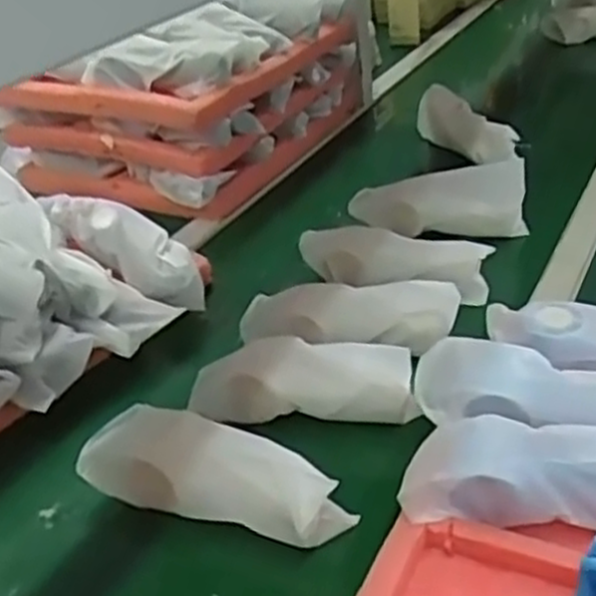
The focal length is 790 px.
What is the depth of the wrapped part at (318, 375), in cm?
66.3
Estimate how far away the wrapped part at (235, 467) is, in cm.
58.1
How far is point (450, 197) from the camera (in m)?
0.90
